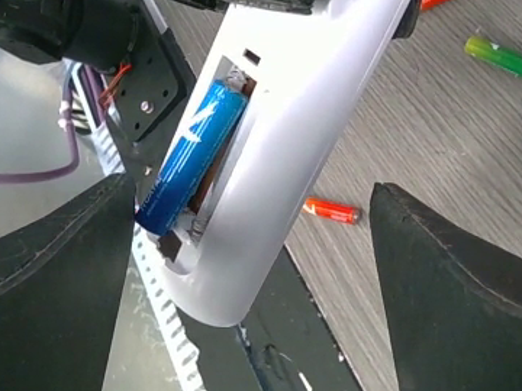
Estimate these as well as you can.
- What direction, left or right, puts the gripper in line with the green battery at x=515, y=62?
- I'm going with right.
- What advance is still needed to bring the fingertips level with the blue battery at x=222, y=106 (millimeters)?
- Roughly 10 millimeters ahead of the tips.
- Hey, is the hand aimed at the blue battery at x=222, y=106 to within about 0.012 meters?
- No.
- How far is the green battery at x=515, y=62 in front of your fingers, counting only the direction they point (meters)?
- 0.124 meters ahead.
